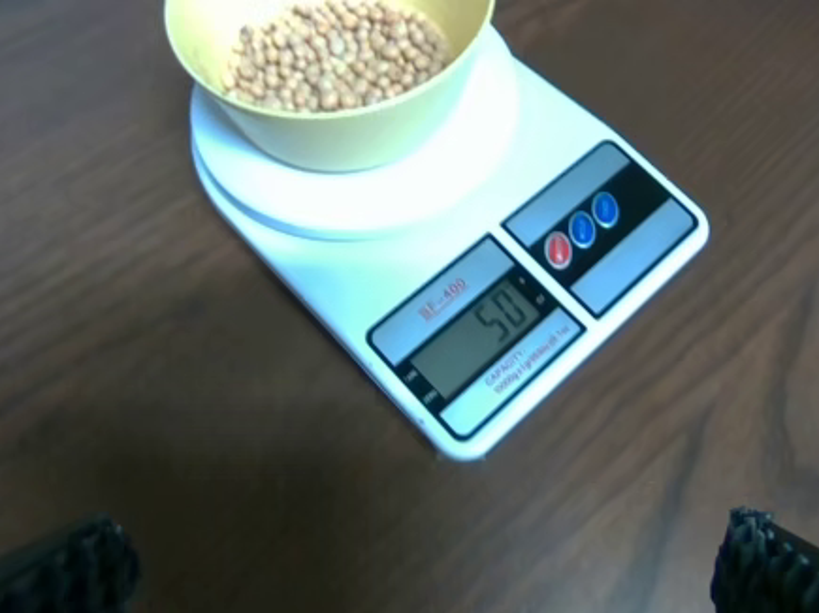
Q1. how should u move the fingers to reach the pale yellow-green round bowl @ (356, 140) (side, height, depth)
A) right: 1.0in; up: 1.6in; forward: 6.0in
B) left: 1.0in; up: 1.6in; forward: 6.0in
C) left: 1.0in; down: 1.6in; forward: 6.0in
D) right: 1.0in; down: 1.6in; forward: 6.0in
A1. B) left: 1.0in; up: 1.6in; forward: 6.0in

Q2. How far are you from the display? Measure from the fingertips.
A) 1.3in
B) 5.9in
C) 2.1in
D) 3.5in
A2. B) 5.9in

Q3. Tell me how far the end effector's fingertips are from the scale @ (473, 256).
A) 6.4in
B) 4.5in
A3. A) 6.4in

